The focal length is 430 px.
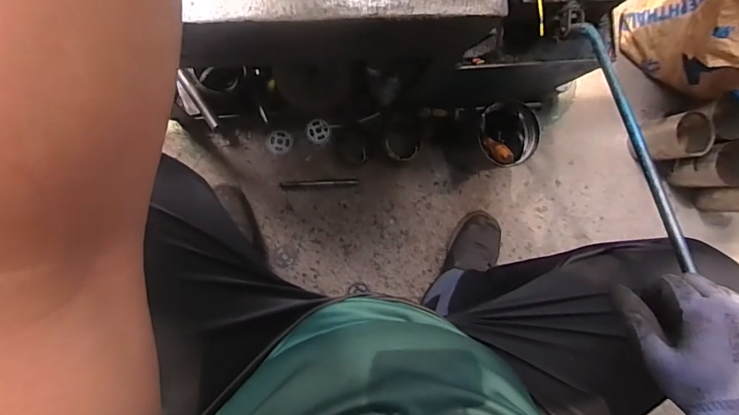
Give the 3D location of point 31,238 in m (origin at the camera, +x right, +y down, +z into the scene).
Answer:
(-0.099, 0.009, 0.125)

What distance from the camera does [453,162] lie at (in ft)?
2.98

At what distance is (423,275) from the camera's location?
0.90m

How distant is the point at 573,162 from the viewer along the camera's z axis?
96.5 cm

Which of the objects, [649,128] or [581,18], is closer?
[581,18]

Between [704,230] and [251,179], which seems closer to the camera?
[251,179]

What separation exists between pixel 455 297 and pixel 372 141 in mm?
346

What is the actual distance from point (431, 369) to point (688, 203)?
93.3 centimetres

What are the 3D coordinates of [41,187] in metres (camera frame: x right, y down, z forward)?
(-0.094, -0.006, 0.122)

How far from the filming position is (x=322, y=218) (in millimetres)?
868

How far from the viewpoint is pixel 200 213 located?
425 millimetres

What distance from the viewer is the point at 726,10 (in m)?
0.71

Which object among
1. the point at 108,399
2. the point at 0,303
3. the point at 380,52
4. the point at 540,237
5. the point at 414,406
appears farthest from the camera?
the point at 540,237

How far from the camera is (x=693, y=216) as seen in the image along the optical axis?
3.279 ft

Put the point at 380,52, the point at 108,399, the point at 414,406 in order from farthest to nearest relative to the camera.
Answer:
the point at 380,52 → the point at 414,406 → the point at 108,399

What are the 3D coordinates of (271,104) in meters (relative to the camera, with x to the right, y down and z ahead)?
(-0.191, -0.200, 0.827)

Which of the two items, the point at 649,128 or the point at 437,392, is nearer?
the point at 437,392

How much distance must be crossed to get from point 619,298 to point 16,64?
41.7 centimetres

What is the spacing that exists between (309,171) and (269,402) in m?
0.55

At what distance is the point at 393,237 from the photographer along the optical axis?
0.89 m

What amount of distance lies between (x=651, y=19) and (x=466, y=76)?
0.45 meters

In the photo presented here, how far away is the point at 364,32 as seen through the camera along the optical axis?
73.6cm

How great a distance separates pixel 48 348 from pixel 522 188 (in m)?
0.92
